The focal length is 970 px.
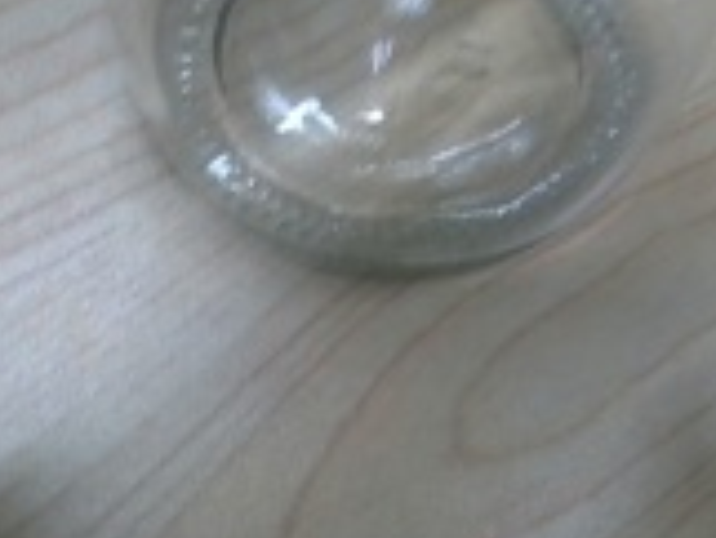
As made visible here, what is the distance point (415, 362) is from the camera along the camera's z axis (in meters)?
0.109

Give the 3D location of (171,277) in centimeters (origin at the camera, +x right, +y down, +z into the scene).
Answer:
(-2.2, 0.1, 11.3)

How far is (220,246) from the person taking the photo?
0.115 m

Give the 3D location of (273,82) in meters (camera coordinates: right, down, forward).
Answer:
(-0.011, -0.024, 0.124)

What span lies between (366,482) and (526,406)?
0.020 m

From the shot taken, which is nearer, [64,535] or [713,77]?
[64,535]

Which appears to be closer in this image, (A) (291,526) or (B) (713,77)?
(A) (291,526)

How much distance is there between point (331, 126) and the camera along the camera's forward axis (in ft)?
0.398

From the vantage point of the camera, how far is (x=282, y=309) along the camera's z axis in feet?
0.366

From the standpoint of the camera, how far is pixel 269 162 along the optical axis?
119mm

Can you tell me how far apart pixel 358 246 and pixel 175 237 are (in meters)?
0.022

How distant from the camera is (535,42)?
128mm

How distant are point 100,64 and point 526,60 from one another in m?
0.055

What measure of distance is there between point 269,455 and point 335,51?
0.175 ft

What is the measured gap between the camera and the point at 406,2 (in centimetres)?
13.0

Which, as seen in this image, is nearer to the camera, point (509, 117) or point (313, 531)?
point (313, 531)

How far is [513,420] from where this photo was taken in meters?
0.107

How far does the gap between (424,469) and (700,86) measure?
60mm

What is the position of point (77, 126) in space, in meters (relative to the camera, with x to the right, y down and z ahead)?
(-0.036, -0.018, 0.121)

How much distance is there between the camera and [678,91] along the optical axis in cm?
12.5
